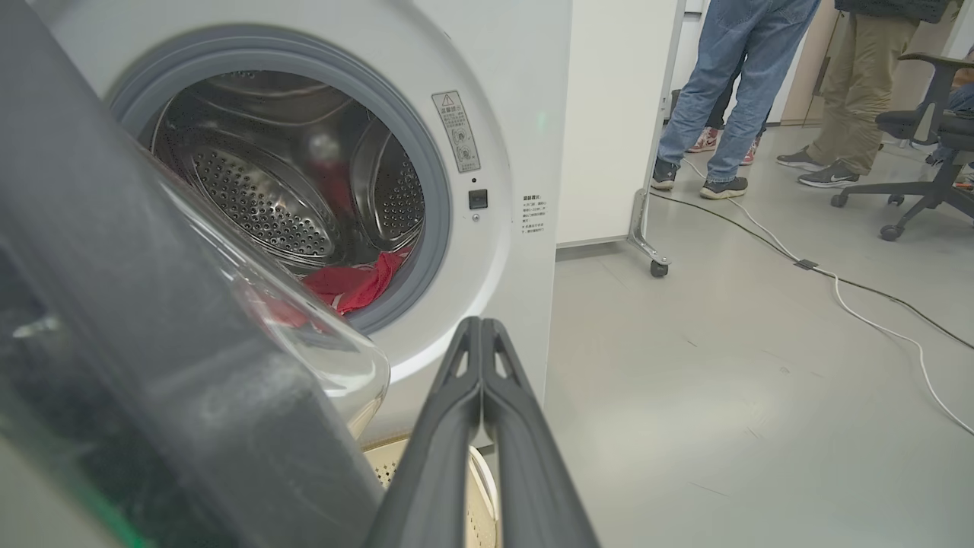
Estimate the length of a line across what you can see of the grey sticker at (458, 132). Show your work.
Real span ≈ 7.7 cm
Opposite edges: (444, 92), (472, 170)
Span in the image = √((472 - 444)² + (170 - 92)²) = 83 px
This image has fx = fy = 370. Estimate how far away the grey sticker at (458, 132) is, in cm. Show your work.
Depth = focal length · real span / span in the image = 370 · 7.7 / 83 = 34.3 cm
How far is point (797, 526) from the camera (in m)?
0.53
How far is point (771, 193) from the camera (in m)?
1.76
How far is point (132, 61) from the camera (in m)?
0.28
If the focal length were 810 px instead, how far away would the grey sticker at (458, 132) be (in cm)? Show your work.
Depth = focal length · real span / span in the image = 810 · 7.7 / 83 = 75.1 cm
